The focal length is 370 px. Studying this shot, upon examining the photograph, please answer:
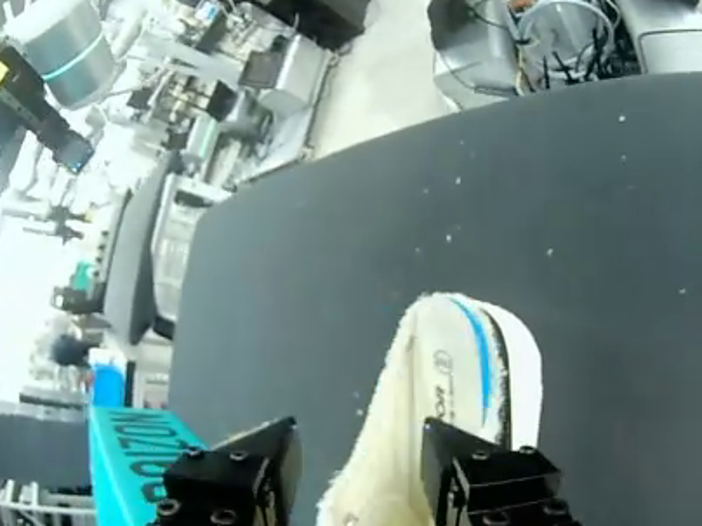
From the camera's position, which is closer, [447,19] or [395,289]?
[395,289]

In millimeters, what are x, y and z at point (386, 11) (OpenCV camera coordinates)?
(192, -1472, 1764)

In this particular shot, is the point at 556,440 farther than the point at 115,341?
No

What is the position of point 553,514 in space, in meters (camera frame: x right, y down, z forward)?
(0.045, 0.055, 0.058)

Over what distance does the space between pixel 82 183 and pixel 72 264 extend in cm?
131.8

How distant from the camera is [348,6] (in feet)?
5.835

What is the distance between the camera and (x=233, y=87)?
1.964 meters

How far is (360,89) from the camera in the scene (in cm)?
169.2

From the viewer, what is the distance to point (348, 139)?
1636 mm

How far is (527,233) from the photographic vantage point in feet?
0.672

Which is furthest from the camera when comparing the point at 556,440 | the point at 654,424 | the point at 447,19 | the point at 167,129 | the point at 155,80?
the point at 167,129

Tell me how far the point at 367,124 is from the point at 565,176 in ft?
4.894

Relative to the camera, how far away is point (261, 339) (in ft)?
1.276

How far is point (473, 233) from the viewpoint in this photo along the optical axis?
233 millimetres

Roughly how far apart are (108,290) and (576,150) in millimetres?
2240

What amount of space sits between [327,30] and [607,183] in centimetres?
215.9

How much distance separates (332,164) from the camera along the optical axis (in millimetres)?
371

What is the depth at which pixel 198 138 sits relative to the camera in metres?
2.781

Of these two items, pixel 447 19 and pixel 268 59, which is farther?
pixel 268 59

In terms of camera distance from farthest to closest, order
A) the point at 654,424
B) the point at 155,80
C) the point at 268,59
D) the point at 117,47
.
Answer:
the point at 155,80
the point at 268,59
the point at 117,47
the point at 654,424

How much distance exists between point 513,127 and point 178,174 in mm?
1217

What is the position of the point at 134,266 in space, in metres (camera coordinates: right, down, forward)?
(-0.779, -0.002, 1.162)

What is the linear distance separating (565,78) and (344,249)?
902 millimetres
